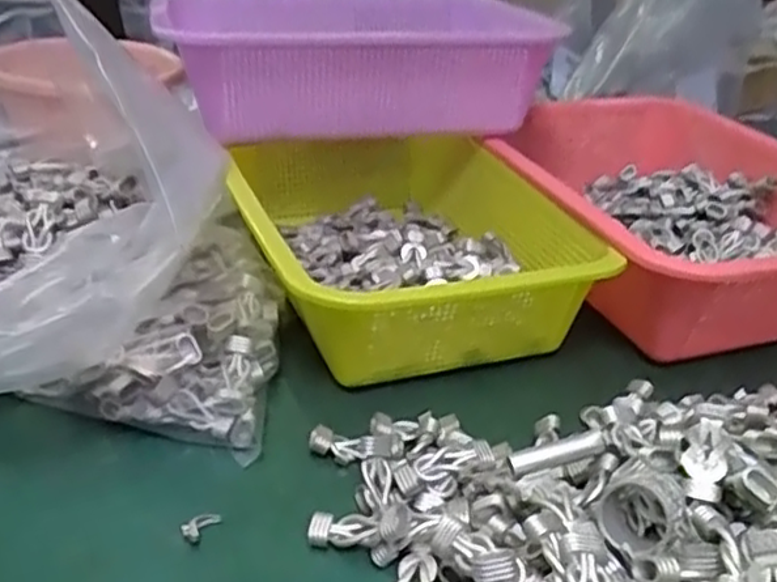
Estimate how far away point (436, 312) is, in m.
0.48
